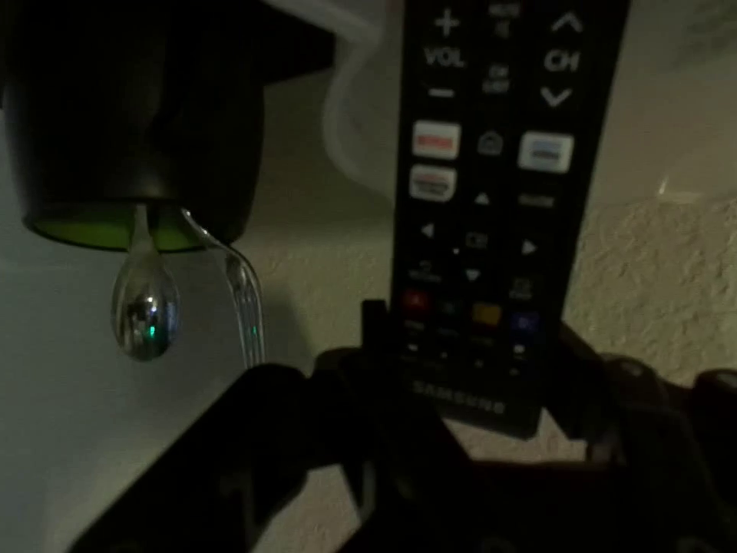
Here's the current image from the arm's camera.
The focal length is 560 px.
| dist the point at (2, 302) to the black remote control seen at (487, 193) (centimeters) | 42 |
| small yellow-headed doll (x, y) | Can't see any small yellow-headed doll. |
